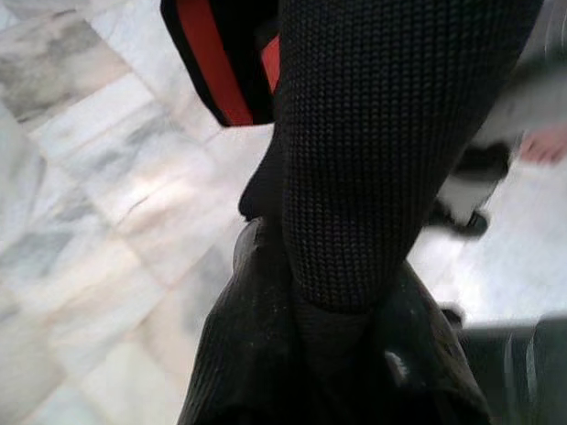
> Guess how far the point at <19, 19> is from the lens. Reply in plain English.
It's roughly 101.3 cm from the lens.
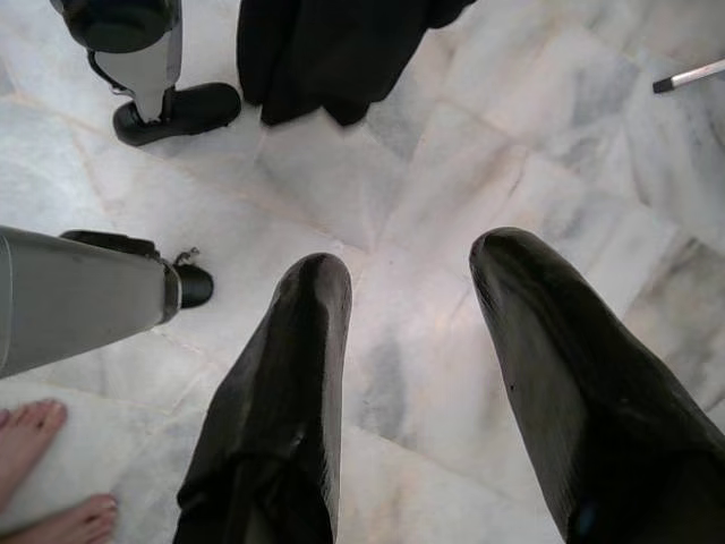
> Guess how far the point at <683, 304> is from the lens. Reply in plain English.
It's roughly 90.9 cm from the lens.
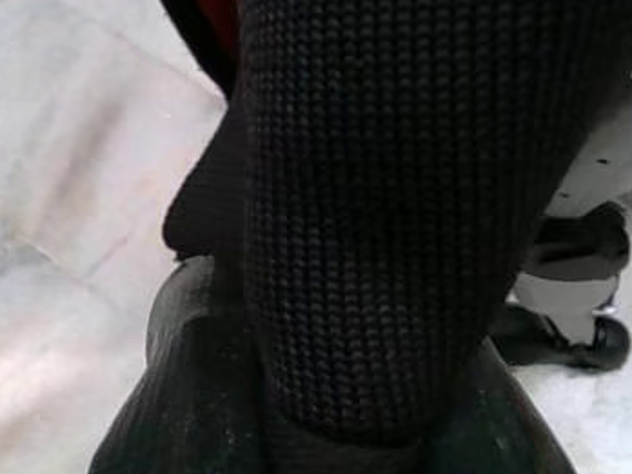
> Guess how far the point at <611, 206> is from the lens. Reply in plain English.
It's roughly 45.9 cm from the lens.
